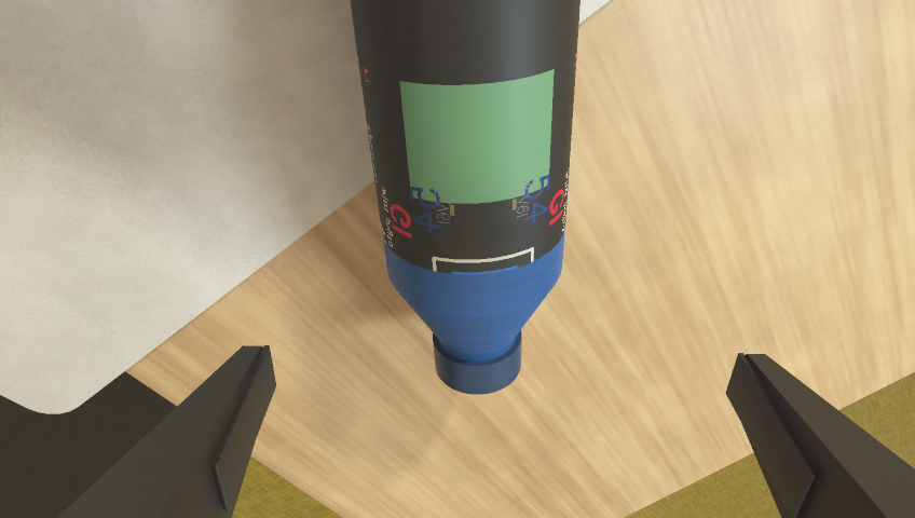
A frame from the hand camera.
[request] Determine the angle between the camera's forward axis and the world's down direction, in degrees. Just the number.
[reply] 36
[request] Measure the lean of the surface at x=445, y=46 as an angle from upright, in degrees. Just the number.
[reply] 69
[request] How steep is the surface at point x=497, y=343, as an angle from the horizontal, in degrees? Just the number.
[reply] 29
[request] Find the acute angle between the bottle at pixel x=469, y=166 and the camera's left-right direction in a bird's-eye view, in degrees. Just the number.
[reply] 87
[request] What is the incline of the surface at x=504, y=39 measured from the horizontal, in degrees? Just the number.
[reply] 5
